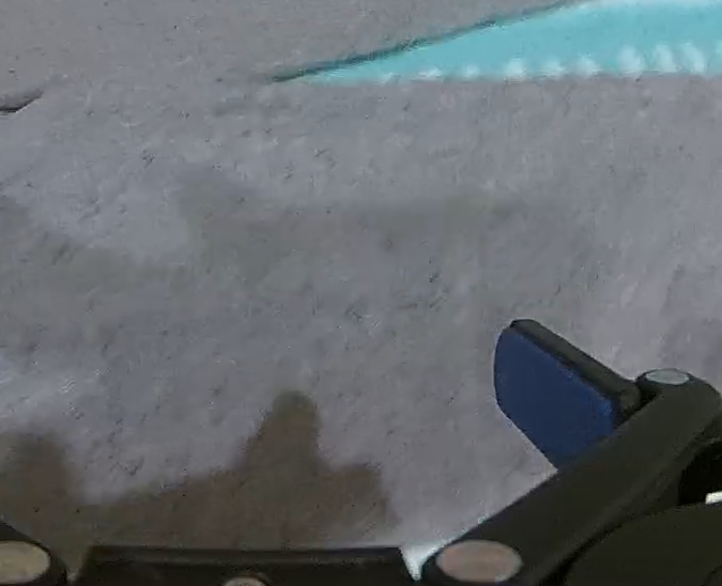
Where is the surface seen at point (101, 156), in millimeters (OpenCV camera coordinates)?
(-84, -43, 246)

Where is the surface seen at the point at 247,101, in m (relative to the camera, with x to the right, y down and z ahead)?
(-0.037, -0.063, 0.257)

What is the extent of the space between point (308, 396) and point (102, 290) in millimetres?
69

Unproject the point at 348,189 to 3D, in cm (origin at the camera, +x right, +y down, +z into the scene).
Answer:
(-0.4, -3.1, 24.3)

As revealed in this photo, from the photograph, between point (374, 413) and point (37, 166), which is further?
point (37, 166)

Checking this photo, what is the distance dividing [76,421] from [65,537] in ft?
0.107

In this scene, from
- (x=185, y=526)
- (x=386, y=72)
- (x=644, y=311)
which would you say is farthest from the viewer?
(x=386, y=72)

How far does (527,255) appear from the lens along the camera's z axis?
0.232m

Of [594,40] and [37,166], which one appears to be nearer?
[37,166]

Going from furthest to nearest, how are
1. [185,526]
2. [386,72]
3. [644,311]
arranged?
[386,72] > [644,311] > [185,526]

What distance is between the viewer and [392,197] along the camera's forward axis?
0.242m

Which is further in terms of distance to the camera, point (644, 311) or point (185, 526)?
point (644, 311)

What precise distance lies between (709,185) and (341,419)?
14.2cm

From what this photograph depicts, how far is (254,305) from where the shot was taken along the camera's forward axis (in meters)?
0.224

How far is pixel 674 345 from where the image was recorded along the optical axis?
21.9cm

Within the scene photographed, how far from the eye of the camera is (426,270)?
0.230 meters

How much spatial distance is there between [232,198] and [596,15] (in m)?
0.172

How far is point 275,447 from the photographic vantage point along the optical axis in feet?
0.670

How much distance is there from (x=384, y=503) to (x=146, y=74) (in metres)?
0.170

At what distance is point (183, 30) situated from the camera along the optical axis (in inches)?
11.10

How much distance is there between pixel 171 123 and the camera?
0.253 m

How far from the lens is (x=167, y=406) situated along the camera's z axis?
8.21 inches

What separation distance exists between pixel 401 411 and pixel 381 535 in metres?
0.034
